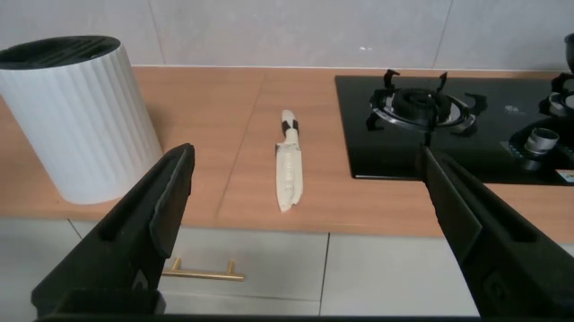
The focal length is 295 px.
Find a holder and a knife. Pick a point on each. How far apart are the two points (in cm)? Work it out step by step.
Holder: at (76, 121), depth: about 35.8 cm
Knife: at (289, 161), depth: about 48.5 cm
Difference in the image plane: about 26.7 cm
Depth difference = 48.5 - 35.8 = 12.7 cm
Straight-line distance = sqrt(difference in the image plane^2 + depth difference^2) = sqrt(26.7^2 + 12.7^2) = 29.6 cm
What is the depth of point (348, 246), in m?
0.47
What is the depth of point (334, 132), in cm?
57.0
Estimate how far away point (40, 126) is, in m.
0.34
